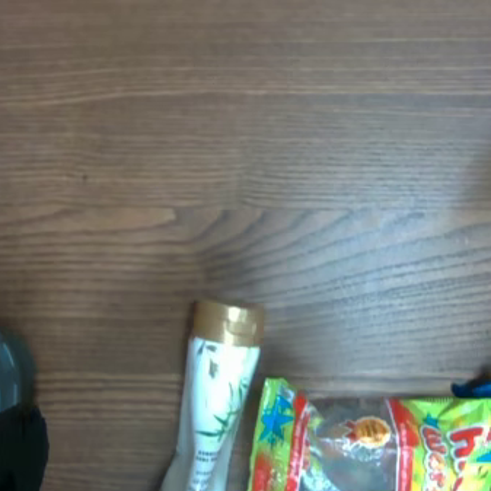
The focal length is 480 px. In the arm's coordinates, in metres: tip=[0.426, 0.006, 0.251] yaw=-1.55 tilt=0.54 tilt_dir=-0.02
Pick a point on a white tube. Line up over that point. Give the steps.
White tube: at (223, 350)
Where the gripper would land: (279, 337)
Gap right in the picture ~ -0.035 m
Gap up in the picture ~ -0.005 m
Picture right, in the arm's axes = (cos(yaw), sin(yaw)) = (cos(-1.55), sin(-1.55)) = (0.021, -1.000)
Picture up, in the arm's axes = (-sin(yaw), cos(yaw)) = (1.000, 0.021)
Move = gap right * picture right + gap up * picture up = -0.035 * (0.021, -1.000) + (-0.005) * (1.000, 0.021) = (-0.006, 0.035) m
Target = tip + move = (0.426, 0.006) + (-0.006, 0.035) = (0.420, 0.041) m
Distance to move = sqrt((-0.006)**2 + 0.035**2) = 0.036 m
Lined up before the move (within 0.02 m)? 0.036 >= 0.02, so no
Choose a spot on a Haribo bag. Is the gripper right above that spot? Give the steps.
Haribo bag: at (363, 461)
Where the gripper would land: (279, 337)
Gap right in the picture ~ 0.055 m
Gap up in the picture ~ -0.076 m
Picture right, in the arm's axes = (cos(yaw), sin(yaw)) = (cos(-1.55), sin(-1.55)) = (0.021, -1.000)
Picture up, in the arm's axes = (-sin(yaw), cos(yaw)) = (1.000, 0.021)
Move = gap right * picture right + gap up * picture up = 0.055 * (0.021, -1.000) + (-0.076) * (1.000, 0.021) = (-0.075, -0.057) m
Target = tip + move = (0.426, 0.006) + (-0.075, -0.057) = (0.351, -0.051) m
Distance to move = sqrt((-0.075)**2 + (-0.057)**2) = 0.094 m
Lined up (within 0.02 m)? 0.094 >= 0.02, so no
